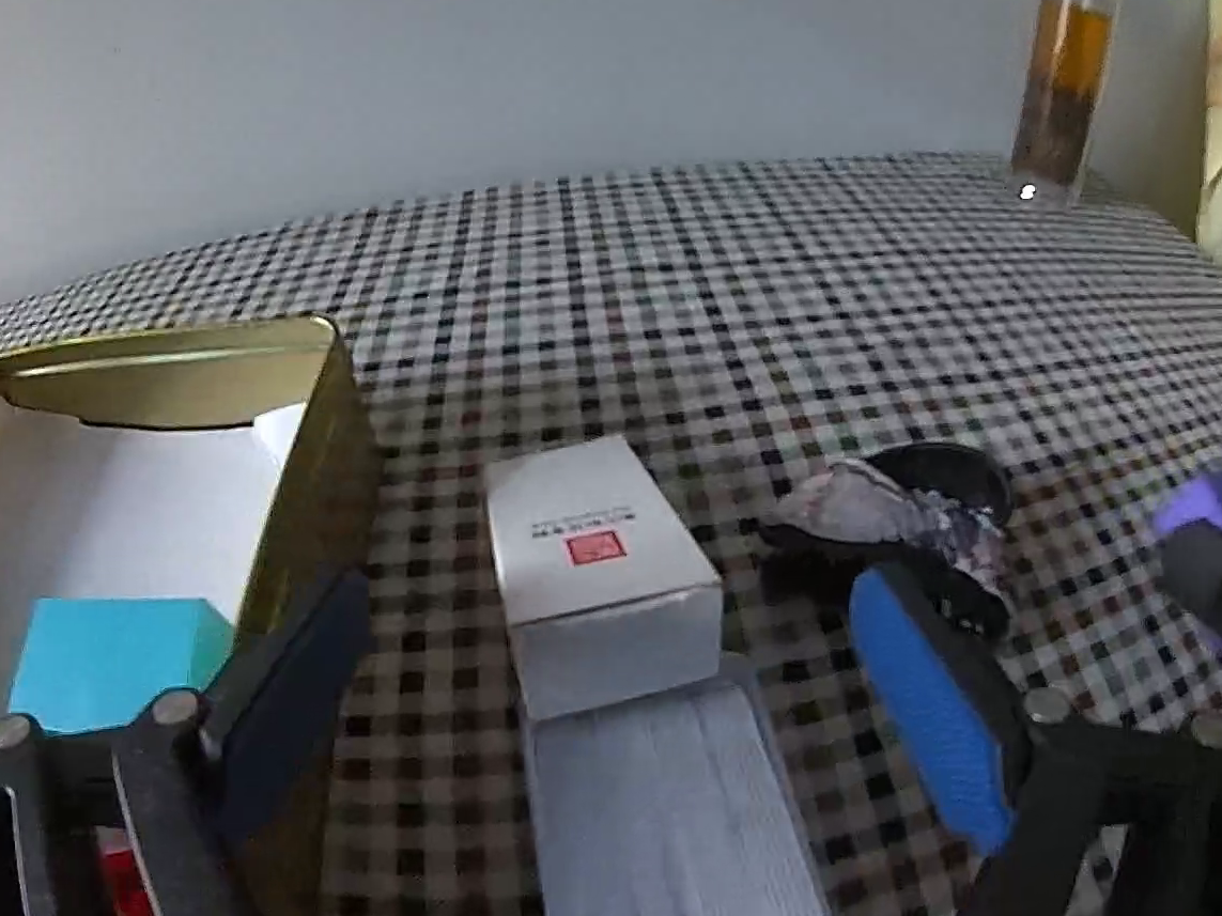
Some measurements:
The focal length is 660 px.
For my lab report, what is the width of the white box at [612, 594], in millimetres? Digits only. 39
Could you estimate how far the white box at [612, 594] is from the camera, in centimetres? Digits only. 11.4
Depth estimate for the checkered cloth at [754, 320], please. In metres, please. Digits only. 0.261
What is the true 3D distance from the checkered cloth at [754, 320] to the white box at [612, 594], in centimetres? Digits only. 17.1
